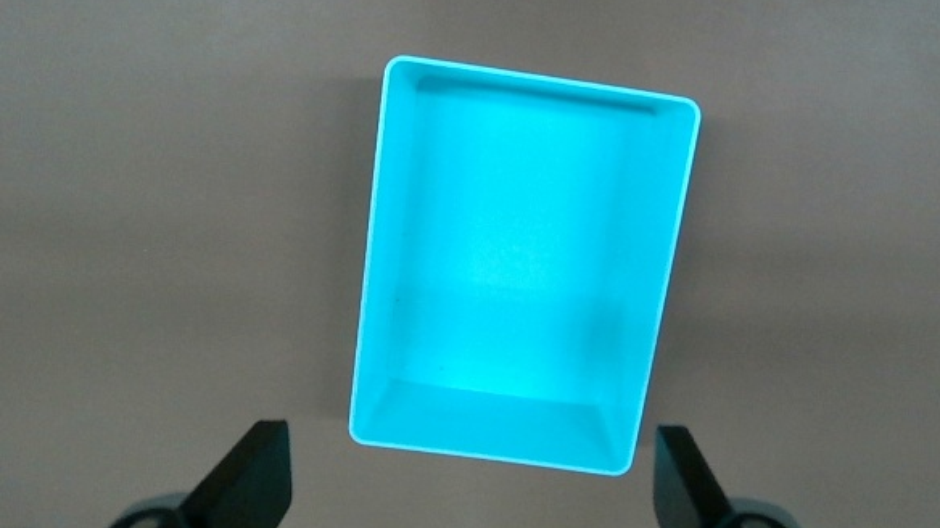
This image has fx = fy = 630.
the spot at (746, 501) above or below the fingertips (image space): Below.
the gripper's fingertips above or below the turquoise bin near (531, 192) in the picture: Below.
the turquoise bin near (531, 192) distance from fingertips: 41.6 centimetres.
